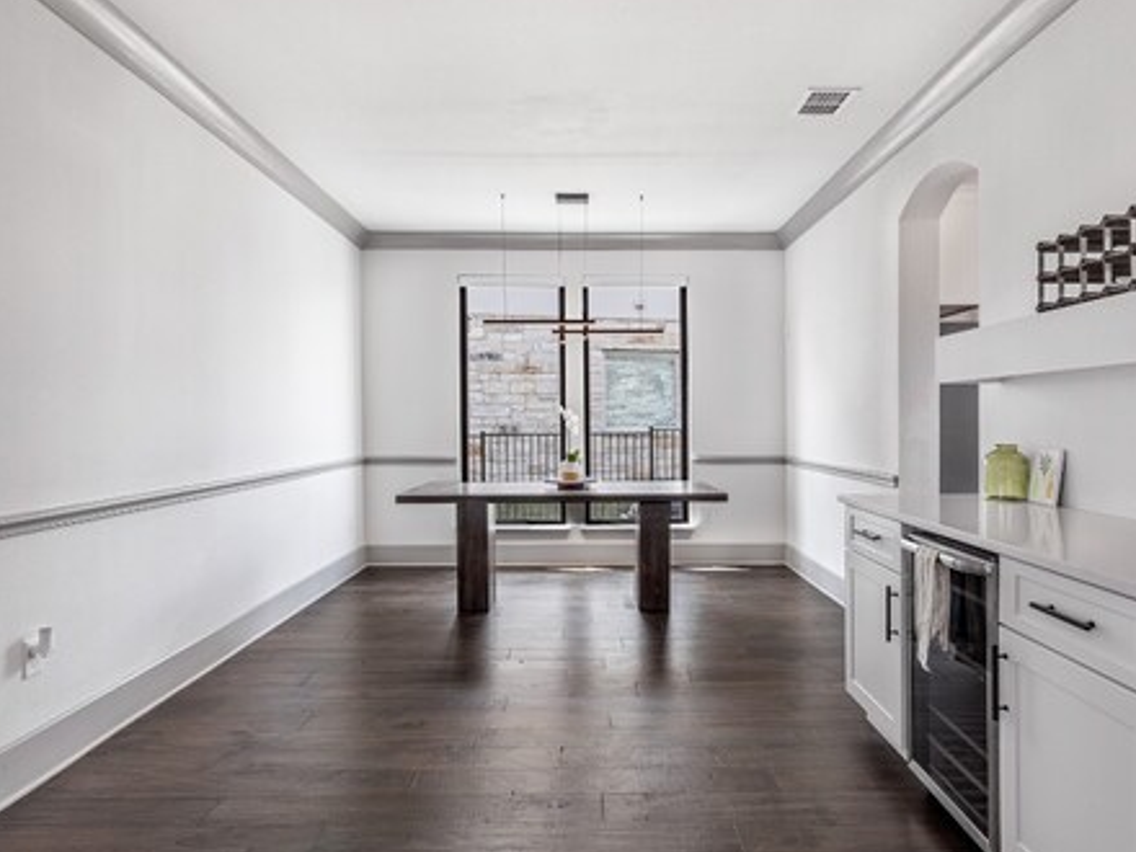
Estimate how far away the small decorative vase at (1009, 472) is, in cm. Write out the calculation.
Endpoints: (1006, 443), (1006, 501)
True span ≈ 21.4 cm
Span in the image = 501 - 443 = 58 px
Focal length ≈ 880 px
Distance from the camera = focal length * true span / span in the image = 880 * 21.4 / 58 = 324.7 cm
